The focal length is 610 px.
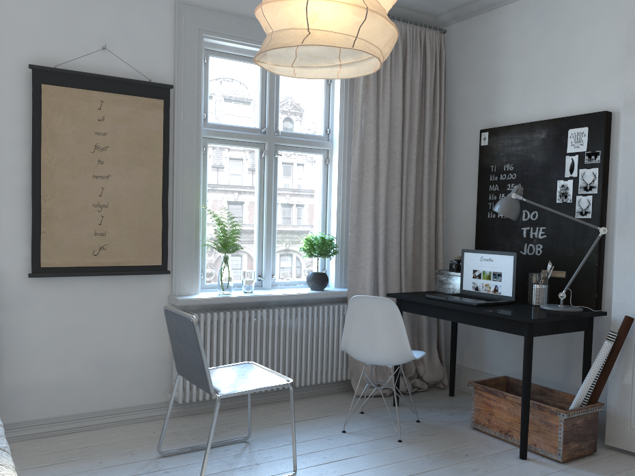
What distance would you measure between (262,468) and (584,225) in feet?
7.64

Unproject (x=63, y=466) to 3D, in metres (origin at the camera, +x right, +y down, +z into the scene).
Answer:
(-1.24, 1.12, 2.91)

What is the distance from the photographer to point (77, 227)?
132 inches

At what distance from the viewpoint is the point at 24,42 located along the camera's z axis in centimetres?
322

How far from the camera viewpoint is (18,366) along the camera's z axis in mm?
3247

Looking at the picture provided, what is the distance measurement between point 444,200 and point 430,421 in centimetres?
166

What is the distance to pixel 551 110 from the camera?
12.9 ft

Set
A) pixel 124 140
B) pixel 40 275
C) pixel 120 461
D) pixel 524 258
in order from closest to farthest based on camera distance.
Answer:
pixel 120 461
pixel 40 275
pixel 124 140
pixel 524 258

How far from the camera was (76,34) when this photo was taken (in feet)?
11.0

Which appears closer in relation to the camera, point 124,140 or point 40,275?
point 40,275

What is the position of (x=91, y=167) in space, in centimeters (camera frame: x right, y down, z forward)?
(-127, -40, 339)

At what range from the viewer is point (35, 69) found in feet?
10.5

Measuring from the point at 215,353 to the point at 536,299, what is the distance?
1.97m

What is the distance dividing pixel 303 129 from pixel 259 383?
6.87 feet

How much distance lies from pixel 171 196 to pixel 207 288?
2.17ft

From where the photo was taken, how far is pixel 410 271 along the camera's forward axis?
4403mm

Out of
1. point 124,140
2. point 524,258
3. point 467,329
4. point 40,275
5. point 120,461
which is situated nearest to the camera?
point 120,461

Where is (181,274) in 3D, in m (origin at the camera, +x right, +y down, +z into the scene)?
(-0.84, 0.23, 3.71)

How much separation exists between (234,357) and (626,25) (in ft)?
9.92

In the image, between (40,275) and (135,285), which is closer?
(40,275)

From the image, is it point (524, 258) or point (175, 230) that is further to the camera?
point (524, 258)

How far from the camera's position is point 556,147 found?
382 centimetres

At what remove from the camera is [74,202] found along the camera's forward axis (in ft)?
11.0
